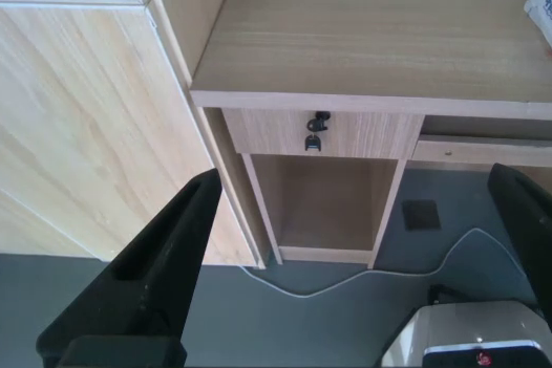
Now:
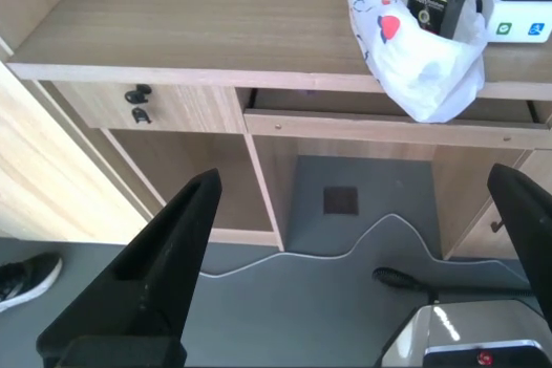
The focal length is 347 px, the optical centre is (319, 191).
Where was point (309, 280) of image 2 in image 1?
[402, 299]
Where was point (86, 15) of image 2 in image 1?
[250, 34]
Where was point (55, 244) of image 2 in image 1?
hidden
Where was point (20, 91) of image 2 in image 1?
[185, 119]
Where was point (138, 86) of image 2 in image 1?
[317, 113]
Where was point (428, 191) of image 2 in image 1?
hidden
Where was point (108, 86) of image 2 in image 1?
[283, 113]
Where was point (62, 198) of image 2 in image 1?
hidden
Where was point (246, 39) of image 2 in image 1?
[438, 63]
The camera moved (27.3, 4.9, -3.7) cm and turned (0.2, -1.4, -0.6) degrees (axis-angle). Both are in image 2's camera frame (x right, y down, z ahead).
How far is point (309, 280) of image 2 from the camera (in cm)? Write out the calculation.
In image 1: (402, 299)
Lens distortion: small
Without the rotation = (402, 299) rotated by (-0.2, 1.4, 0.6) degrees = (410, 302)
Shift in x = 410 - 309 = 101 px
Pixels from centre = 410 - 319 = 91 px
Depth = (focal length * move right - pixels from centre * move ahead) / shift = (347 * 27.3 - 91 * (-3.7)) / 101 = (9473.1 - (-336.7)) / 101 = 9809.8 / 101 = 97.1 cm
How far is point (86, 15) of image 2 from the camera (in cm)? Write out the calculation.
In image 1: (250, 34)
Lens distortion: small
Without the rotation = (250, 34) rotated by (-0.2, 1.4, 0.6) degrees = (261, 35)
Shift in x = 261 - 86 = 175 px
Pixels from centre = 261 - 319 = -58 px
Depth = (focal length * move right - pixels from centre * move ahead) / shift = (347 * 27.3 - (-58) * (-3.7)) / 175 = (9473.1 - 214.6) / 175 = 9258.5 / 175 = 52.9 cm
